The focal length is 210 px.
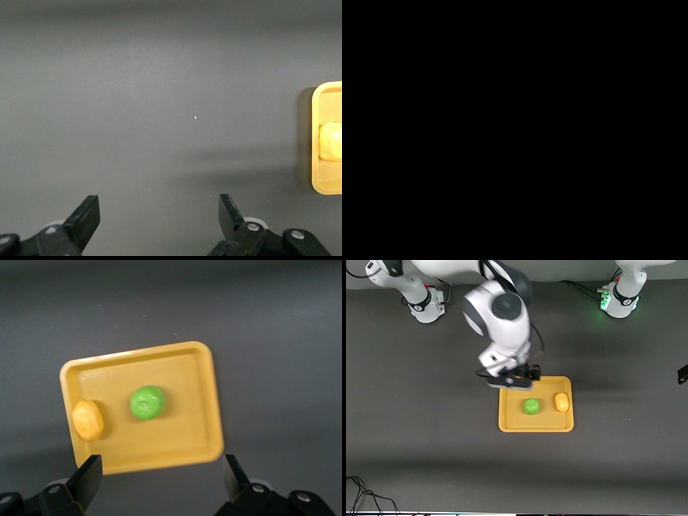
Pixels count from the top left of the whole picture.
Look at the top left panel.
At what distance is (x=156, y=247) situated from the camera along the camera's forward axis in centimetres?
55.3

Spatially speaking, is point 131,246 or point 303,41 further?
point 131,246

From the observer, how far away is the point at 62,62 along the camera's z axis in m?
0.502

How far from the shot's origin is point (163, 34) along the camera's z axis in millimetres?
485

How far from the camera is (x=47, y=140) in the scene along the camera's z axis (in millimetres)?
528

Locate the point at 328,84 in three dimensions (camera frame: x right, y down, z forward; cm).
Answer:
(34.7, -10.2, 45.7)

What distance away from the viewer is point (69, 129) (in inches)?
20.55

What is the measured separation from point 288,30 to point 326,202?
43.6 cm

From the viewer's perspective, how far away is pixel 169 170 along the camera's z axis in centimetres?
52.5

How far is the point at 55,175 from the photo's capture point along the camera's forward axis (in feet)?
1.768

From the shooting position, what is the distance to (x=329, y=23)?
46.8 cm

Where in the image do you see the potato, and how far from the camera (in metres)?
(331, 140), 0.461 metres

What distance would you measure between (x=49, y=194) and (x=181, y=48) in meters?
0.507

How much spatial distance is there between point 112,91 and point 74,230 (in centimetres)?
42.9

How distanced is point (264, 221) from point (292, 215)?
72 millimetres

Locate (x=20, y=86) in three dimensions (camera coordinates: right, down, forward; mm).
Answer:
(-382, -109, 513)

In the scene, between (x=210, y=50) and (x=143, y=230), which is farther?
(x=143, y=230)

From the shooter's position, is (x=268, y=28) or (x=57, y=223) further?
(x=57, y=223)
